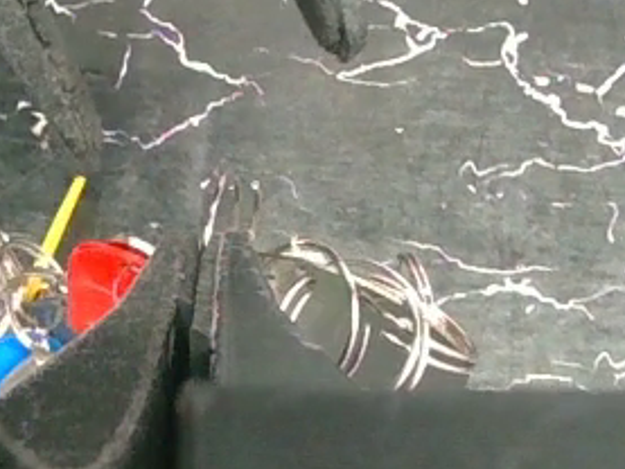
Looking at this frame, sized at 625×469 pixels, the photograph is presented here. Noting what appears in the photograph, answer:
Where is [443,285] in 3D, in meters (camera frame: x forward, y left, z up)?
(0.304, -0.039, -0.015)

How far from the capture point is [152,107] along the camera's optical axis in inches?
12.10

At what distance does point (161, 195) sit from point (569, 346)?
13.2 cm

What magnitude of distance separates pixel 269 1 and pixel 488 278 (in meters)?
0.12

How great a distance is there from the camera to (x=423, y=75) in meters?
0.33

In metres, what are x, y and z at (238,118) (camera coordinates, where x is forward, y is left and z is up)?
(0.311, 0.024, 0.037)

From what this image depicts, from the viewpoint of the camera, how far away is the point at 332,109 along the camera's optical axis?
1.039 ft

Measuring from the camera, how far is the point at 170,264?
0.12 meters

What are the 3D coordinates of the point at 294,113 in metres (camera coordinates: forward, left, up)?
(0.314, 0.006, 0.039)

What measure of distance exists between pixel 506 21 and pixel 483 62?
19mm

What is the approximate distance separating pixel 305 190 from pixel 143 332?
0.21 meters

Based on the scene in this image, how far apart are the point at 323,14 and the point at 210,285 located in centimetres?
4.3

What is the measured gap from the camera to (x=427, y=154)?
1.039ft

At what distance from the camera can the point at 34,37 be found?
0.12m

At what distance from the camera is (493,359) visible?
29.9cm

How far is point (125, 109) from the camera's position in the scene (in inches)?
12.02

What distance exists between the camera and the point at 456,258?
30.7 cm
